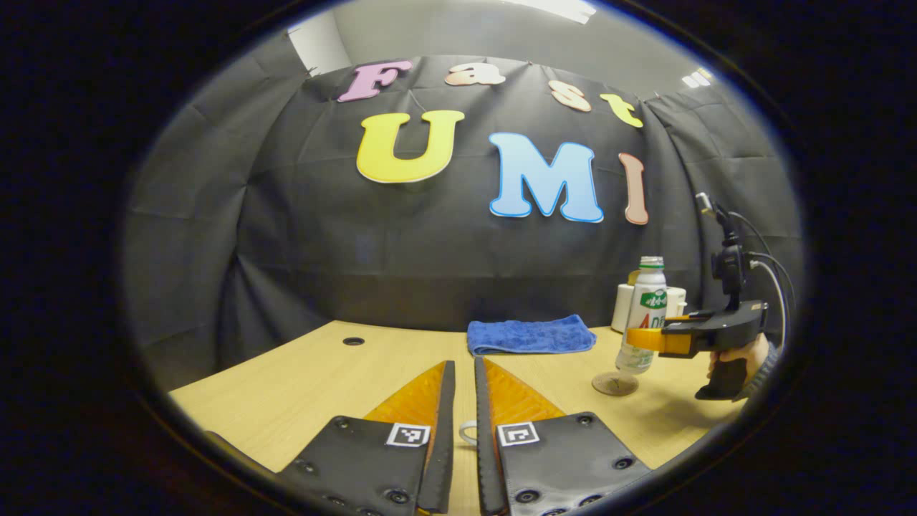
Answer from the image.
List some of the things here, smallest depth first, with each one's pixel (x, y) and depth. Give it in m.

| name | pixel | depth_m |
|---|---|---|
| round wooden coaster | [616, 383] | 0.285 |
| blue towel | [569, 334] | 0.543 |
| yellow letter U | [376, 161] | 0.624 |
| blue letter M | [570, 168] | 0.648 |

